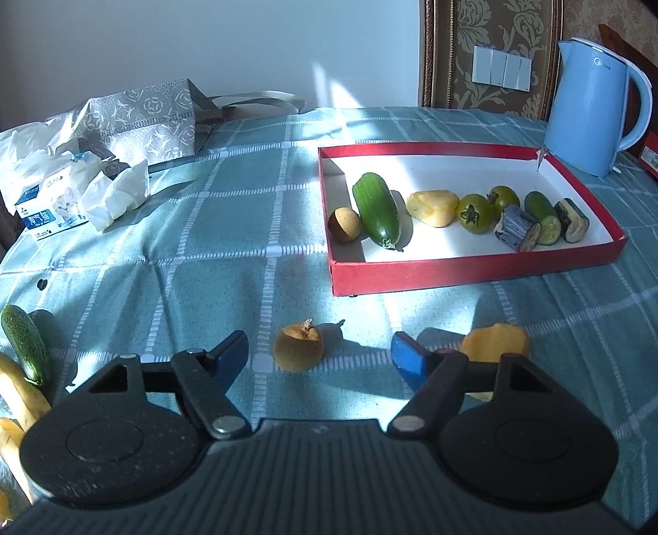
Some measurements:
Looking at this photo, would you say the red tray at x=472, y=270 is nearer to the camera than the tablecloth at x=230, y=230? yep
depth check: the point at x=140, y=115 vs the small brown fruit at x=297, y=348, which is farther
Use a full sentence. Of the two, the point at x=140, y=115 and the small brown fruit at x=297, y=348, the farther is the point at x=140, y=115.
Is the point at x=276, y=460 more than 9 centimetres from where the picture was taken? nope
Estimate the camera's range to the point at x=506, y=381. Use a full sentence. The distance between the camera and the point at x=506, y=381 comes out to 7.1 centimetres.
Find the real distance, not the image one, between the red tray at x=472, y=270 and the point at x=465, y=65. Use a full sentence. The red tray at x=472, y=270 and the point at x=465, y=65 sit about 57.2 centimetres from each other.
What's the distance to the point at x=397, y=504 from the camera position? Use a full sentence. The distance from the camera to the point at x=397, y=504 is 3.8 centimetres.
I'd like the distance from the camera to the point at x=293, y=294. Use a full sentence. From where the picture was taken, the point at x=293, y=294 is about 22.0 centimetres away.
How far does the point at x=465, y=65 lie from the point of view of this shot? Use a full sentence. The point at x=465, y=65 lies at roughly 51.3 centimetres from the camera.
